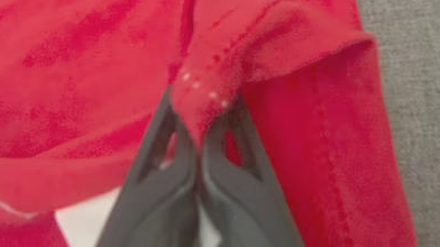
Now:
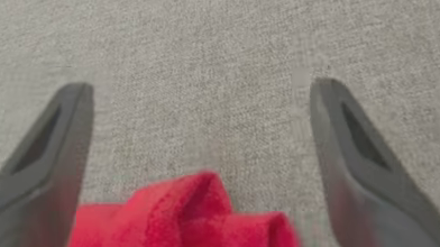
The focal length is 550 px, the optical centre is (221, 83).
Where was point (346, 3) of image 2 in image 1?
out of view
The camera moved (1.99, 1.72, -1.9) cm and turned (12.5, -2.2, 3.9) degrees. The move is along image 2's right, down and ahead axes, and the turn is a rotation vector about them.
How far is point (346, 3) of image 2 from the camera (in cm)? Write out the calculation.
Same point in image 1: out of view, so can't triangulate
Estimated depth ≈ 18.8 cm
